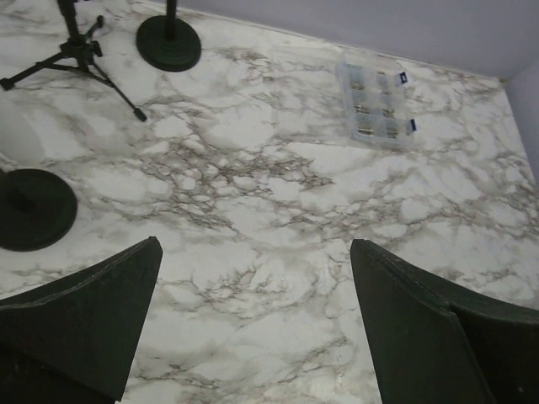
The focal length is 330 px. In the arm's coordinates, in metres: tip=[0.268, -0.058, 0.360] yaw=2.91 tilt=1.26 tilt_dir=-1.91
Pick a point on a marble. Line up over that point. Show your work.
Marble: pixel (255, 214)
Going straight down, the gripper lands at: (187, 305)
Error right in the picture ≈ 0.094 m
Error up in the picture ≈ 0.142 m
Picture right, in the arm's axes = (cos(yaw), sin(yaw)) = (cos(2.91), sin(2.91)) = (-0.973, 0.230)
Picture up, in the arm's axes = (-sin(yaw), cos(yaw)) = (-0.230, -0.973)
Move = error right · picture right + error up · picture up = 0.094 · (-0.973, 0.230) + 0.142 · (-0.230, -0.973) = (-0.124, -0.117) m
New position = tip + move = (0.268, -0.058) + (-0.124, -0.117) = (0.144, -0.175) m
Length of the move = √((-0.124)² + (-0.117)²) = 0.170 m
Lined up before moving (within 0.02 m)? 0.170 ≥ 0.02, so no
